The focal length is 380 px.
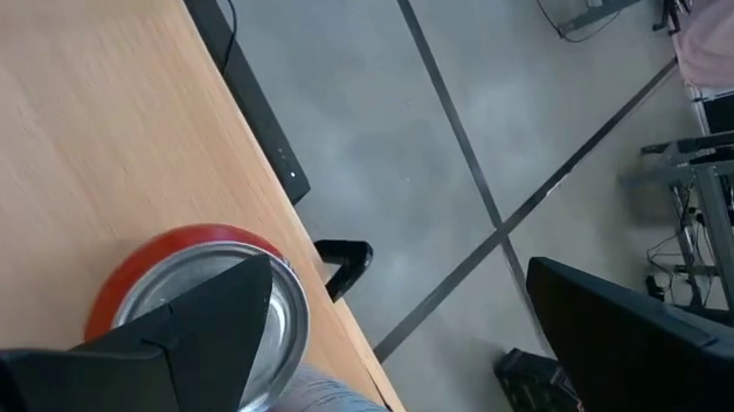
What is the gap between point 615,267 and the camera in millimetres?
2647

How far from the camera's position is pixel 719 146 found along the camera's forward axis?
2.623 m

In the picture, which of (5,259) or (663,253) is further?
(663,253)

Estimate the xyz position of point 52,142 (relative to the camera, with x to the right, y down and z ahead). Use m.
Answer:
(-0.153, -0.031, 0.184)

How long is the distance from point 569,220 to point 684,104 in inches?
100.97

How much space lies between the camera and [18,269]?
17.4 centimetres

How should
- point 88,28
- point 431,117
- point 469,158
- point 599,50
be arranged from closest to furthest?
point 88,28
point 431,117
point 469,158
point 599,50

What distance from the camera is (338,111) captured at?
56.83 inches

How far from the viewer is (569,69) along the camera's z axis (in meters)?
2.462

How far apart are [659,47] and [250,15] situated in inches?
152.20

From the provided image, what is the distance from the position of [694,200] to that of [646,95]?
100.4 cm

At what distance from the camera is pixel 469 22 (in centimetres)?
191.7

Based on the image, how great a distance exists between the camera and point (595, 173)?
2.567 m

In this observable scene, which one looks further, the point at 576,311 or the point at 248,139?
the point at 248,139

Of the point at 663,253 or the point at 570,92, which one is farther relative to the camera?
the point at 663,253

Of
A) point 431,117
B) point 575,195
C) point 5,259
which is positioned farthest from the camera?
point 575,195

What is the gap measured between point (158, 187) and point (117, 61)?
0.070 m

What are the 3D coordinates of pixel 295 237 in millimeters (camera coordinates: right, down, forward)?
(-47, 21, 251)

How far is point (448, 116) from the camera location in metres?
1.781

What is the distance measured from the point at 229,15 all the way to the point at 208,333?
1.392 meters

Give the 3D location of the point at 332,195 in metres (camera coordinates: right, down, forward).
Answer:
(-0.126, -0.038, 1.401)

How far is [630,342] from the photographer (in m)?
0.070

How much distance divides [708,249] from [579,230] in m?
1.444
